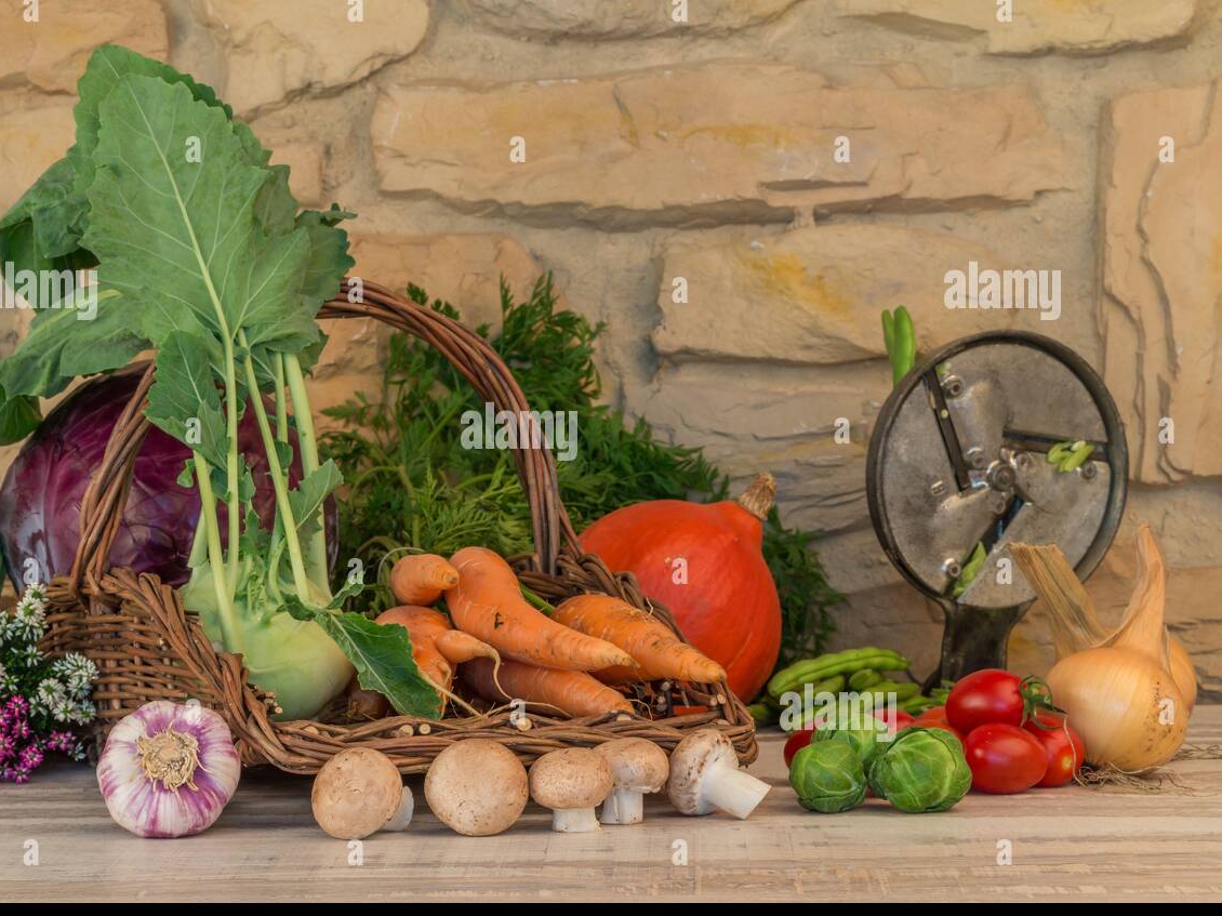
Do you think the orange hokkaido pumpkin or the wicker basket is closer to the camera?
the wicker basket
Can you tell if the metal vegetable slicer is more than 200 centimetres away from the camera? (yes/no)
no
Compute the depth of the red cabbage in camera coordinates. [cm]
97.0 centimetres
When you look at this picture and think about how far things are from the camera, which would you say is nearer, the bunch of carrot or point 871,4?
the bunch of carrot
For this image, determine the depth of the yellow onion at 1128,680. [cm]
93.2 centimetres
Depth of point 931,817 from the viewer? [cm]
86.9 centimetres
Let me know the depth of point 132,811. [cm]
83.9 centimetres
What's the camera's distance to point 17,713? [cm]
93.1 centimetres
